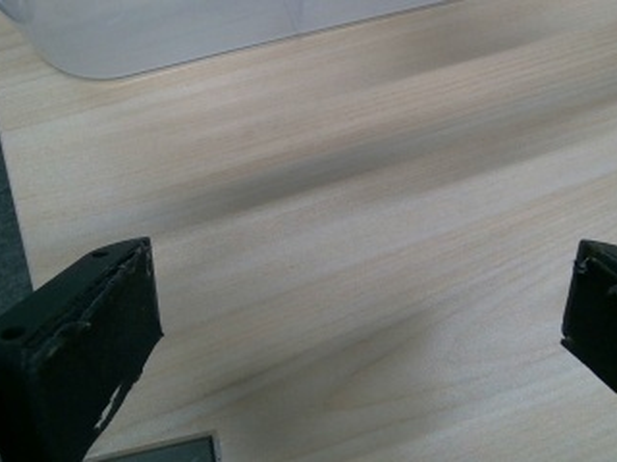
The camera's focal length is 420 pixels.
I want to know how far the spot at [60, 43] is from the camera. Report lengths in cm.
roughly 15.2 centimetres

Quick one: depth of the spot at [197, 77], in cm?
roughly 15.2 centimetres

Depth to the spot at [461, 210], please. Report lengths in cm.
roughly 14.6 centimetres

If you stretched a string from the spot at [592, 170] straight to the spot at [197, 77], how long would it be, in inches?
roughly 5.9 inches

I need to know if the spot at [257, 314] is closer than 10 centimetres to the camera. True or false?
false

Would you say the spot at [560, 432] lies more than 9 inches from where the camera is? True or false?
false

